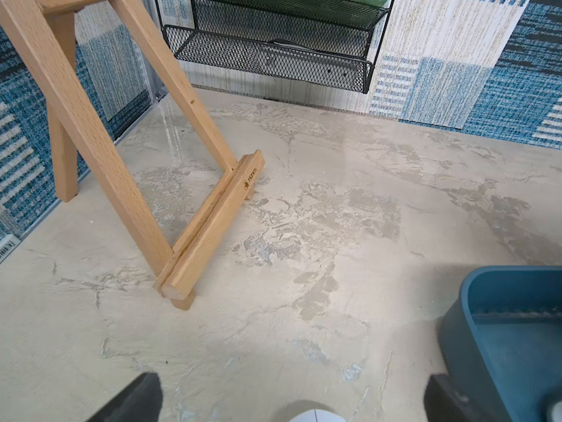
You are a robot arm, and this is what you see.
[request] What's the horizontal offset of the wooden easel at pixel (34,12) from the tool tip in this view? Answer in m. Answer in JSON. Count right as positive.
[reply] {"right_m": -0.151}
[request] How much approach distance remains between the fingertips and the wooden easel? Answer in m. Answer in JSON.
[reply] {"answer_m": 0.133}
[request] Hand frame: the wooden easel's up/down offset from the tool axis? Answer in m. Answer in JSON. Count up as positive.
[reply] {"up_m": 0.120}
